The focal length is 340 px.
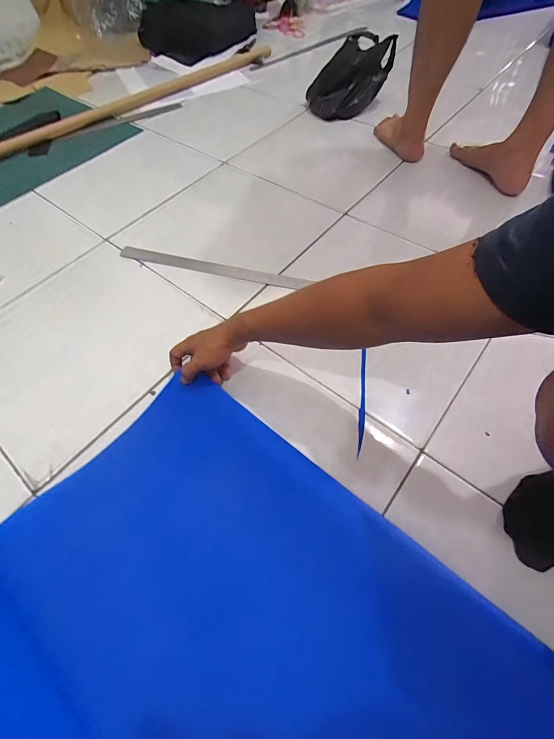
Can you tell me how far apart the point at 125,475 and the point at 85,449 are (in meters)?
0.097

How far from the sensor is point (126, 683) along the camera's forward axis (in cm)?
39.2

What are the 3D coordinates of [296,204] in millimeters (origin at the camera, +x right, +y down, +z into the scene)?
(49, -429, 858)

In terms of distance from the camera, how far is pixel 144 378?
598 mm

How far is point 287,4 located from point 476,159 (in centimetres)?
118.0

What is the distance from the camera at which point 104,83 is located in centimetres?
117.8

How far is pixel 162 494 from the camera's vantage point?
0.491 metres

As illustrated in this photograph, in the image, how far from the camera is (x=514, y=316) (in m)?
0.241

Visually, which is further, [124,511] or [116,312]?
[116,312]

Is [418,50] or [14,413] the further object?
[418,50]

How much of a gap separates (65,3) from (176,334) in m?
1.601

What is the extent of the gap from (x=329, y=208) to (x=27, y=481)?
2.613 ft

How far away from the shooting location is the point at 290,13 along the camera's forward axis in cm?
131.6

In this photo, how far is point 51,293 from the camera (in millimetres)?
715

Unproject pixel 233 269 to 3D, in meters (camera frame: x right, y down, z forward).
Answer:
(-0.091, -0.208, 0.694)

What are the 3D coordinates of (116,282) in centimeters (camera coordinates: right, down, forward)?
(-34.3, -18.8, 71.7)

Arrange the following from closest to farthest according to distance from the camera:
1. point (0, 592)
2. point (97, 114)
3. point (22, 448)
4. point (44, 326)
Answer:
1. point (0, 592)
2. point (22, 448)
3. point (44, 326)
4. point (97, 114)

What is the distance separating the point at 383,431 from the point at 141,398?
1.304 ft

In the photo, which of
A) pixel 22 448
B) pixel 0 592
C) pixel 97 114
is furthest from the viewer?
pixel 97 114

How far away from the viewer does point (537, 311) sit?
235mm

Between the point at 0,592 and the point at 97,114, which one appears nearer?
the point at 0,592

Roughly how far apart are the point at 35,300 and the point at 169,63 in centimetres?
114.1

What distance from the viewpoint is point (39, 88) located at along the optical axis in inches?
47.24
